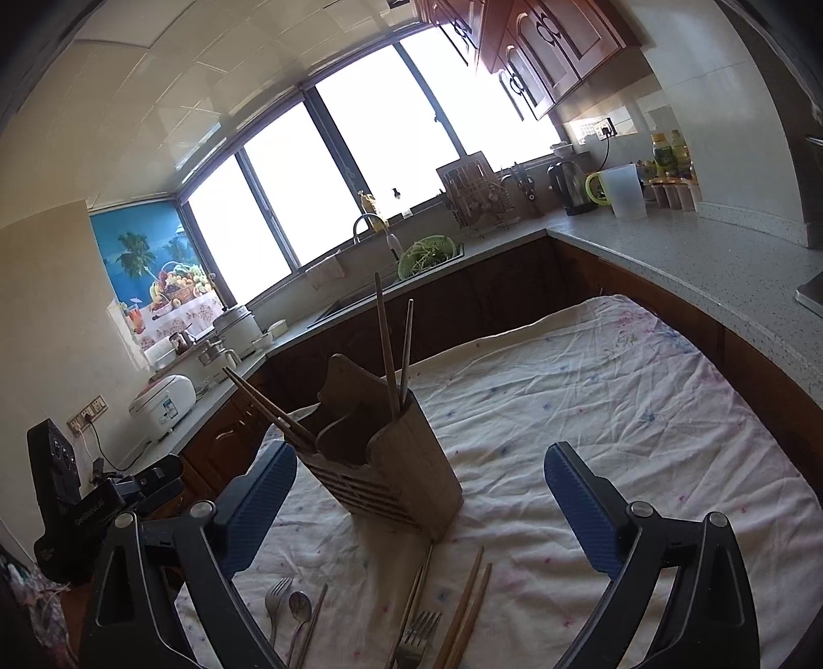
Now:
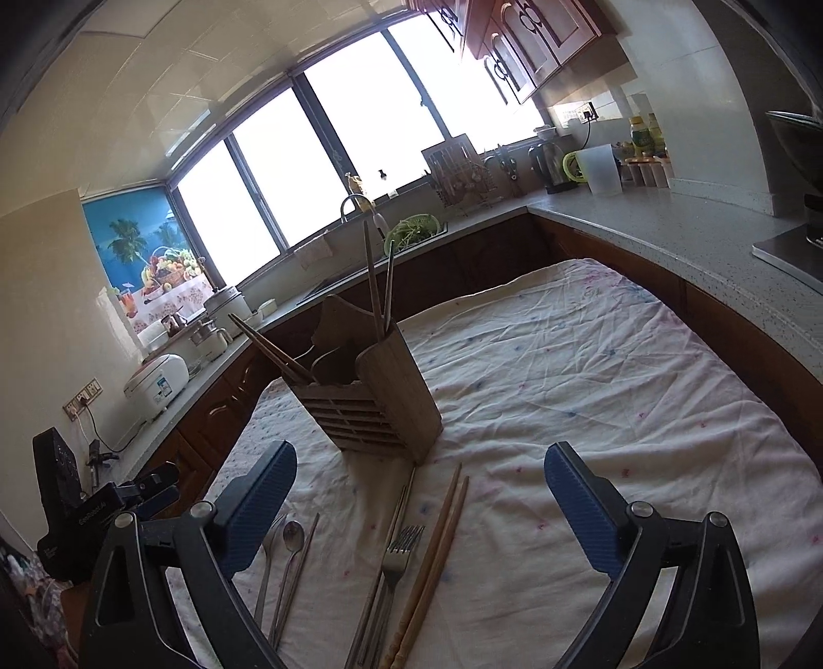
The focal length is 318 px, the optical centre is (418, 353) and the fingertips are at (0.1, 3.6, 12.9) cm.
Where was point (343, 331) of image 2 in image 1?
[353, 393]
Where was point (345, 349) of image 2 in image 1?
[355, 416]
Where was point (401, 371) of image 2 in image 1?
[418, 449]
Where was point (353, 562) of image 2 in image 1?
[363, 644]
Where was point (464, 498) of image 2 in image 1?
[485, 587]
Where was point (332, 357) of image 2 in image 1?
[340, 428]
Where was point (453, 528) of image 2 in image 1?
[473, 619]
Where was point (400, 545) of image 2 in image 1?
[416, 632]
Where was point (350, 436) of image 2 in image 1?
[361, 506]
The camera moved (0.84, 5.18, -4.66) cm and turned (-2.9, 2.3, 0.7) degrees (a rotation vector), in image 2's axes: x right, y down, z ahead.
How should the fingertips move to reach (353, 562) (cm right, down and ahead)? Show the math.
Match in image 1: (363, 644)
Lens distortion: too large to triangulate
Depth by eye ≈ 24.6 cm
Right of the camera ≈ -6.1 cm
Down from the camera ≈ 19.6 cm
From the fingertips = (right, down, depth) − fingertips = (-6.1, 19.6, 24.6) − (0.1, 3.6, 12.9) = (-6.2, 16.0, 11.7) cm
Between the fingers? no
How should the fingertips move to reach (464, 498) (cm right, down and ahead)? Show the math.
Match in image 1: (485, 587)
Lens distortion: too large to triangulate
Depth by eye ≈ 26.4 cm
Right of the camera ≈ 4.1 cm
Down from the camera ≈ 13.1 cm
From the fingertips = (right, down, depth) − fingertips = (4.1, 13.1, 26.4) − (0.1, 3.6, 12.9) = (4.0, 9.5, 13.5) cm
Between the fingers? no
